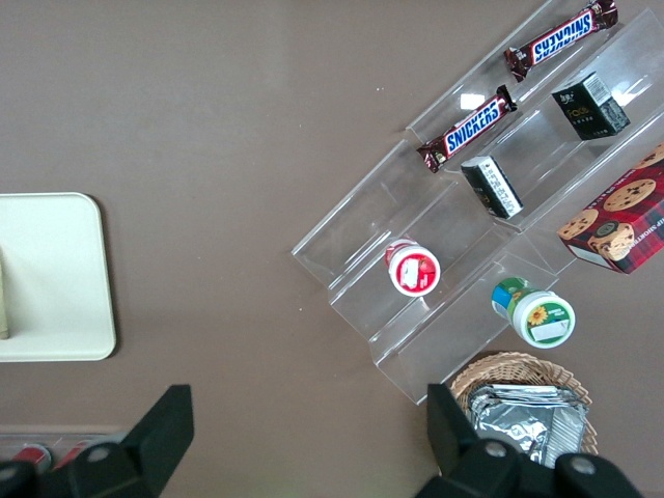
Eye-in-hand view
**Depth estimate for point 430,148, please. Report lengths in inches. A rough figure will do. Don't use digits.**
Twenty inches

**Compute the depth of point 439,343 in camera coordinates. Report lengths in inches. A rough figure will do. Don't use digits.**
Twenty-one inches

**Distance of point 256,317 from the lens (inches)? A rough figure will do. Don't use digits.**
Twenty-five inches

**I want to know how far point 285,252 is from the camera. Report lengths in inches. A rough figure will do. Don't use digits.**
Twenty-four inches

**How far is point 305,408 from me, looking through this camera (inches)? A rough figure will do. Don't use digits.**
Twenty-six inches

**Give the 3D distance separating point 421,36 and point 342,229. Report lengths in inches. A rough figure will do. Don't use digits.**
Eleven inches

